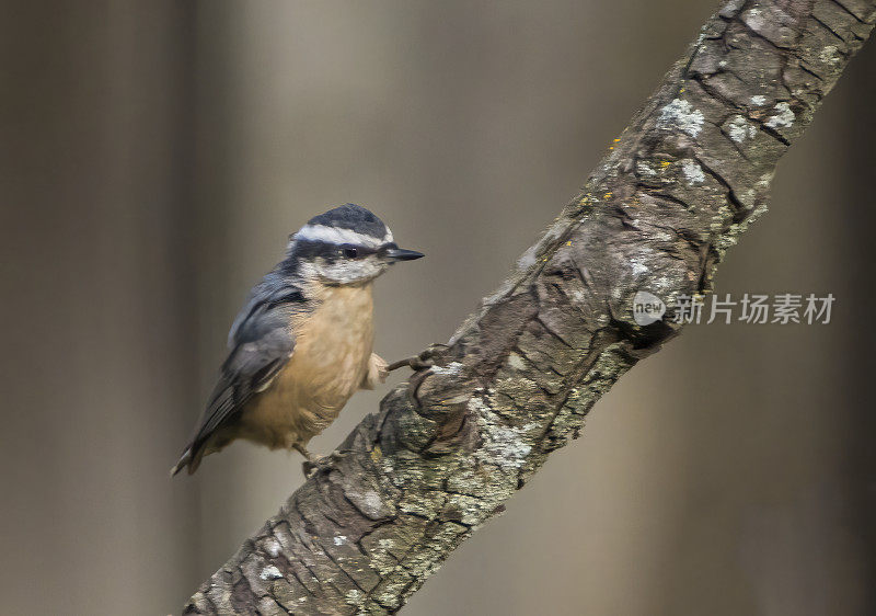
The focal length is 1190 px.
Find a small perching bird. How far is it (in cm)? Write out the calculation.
Pixel: (302, 340)
Opposite edges: (193, 471), (377, 217)
Apparent span = sqrt((377 - 193)^2 + (471 - 217)^2) = 314 px
Real span: about 9.4 cm
Depth = focal length * real span / apparent span = 1190 * 9.4 / 314 = 35.6 cm
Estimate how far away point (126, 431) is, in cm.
49.1
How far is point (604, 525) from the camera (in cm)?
49.3
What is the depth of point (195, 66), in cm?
50.0
